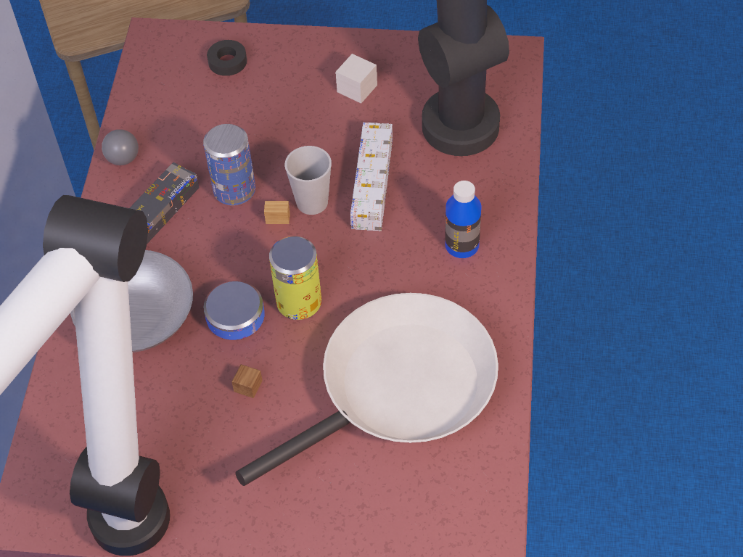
Measured in 3D, the distance from the cube @ x=356, y=78 to point x=129, y=405 is 78 cm.
In camera coordinates, the box @ x=371, y=177 has a depth of 205 cm.
Taking depth into account, point x=372, y=230 and the box @ x=371, y=177 are 8 cm apart.
The pan @ x=399, y=375 is at a depth of 189 cm.
Of the two, the cube @ x=356, y=78 and point x=129, y=405, the one nearest the camera is point x=129, y=405.
